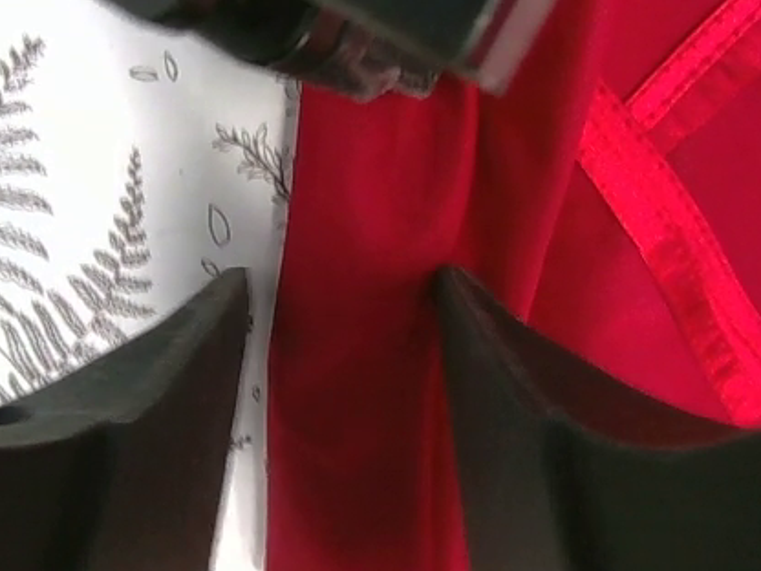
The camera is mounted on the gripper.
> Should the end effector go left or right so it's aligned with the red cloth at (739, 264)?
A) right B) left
A
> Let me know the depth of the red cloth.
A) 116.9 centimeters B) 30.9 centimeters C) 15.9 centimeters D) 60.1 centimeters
C
